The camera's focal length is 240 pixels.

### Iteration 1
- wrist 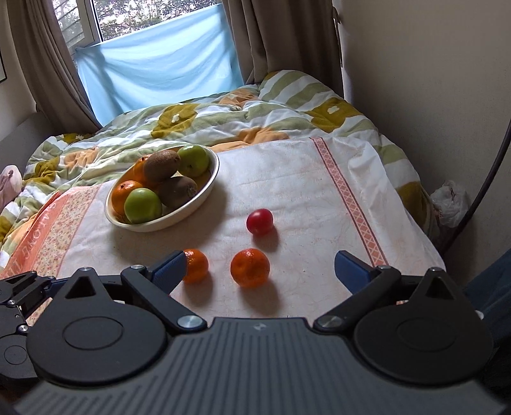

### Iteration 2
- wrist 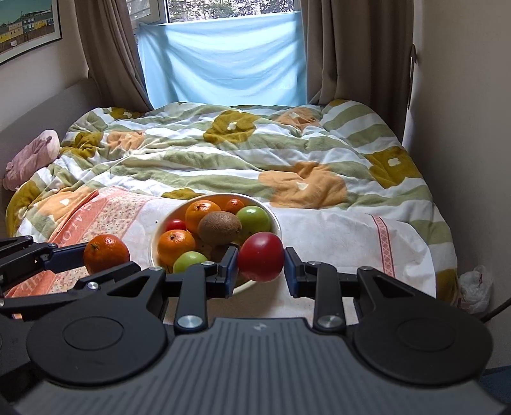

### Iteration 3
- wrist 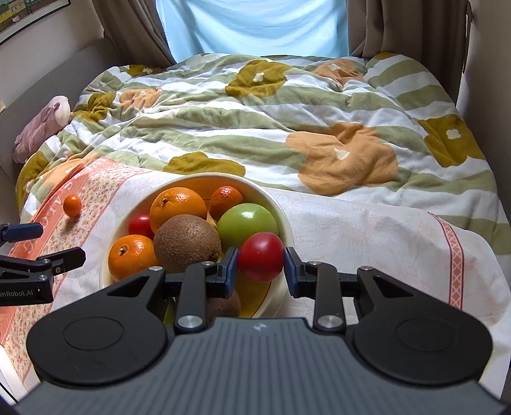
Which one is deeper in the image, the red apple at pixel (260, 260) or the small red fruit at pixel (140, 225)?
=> small red fruit
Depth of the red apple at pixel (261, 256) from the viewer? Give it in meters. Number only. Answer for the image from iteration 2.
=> 0.134
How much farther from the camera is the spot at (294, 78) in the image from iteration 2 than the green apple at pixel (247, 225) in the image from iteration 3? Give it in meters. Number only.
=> 1.201
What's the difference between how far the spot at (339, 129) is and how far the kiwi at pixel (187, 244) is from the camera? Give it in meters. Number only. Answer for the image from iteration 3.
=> 0.448
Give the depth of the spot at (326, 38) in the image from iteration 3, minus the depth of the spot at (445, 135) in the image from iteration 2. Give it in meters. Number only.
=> 0.294
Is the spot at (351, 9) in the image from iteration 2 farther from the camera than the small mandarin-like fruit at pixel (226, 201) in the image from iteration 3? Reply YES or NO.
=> YES.
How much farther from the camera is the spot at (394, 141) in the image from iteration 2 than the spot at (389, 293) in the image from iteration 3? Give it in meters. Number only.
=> 0.805
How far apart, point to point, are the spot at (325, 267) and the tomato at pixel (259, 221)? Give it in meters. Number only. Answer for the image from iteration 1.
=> 0.090
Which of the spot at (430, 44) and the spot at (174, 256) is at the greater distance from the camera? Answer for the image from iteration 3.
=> spot at (430, 44)
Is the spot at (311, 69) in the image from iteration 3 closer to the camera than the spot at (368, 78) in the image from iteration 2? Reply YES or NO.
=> YES.
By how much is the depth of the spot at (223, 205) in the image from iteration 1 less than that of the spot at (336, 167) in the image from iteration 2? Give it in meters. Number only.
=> 0.453
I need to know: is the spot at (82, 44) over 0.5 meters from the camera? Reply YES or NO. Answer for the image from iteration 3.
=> YES.
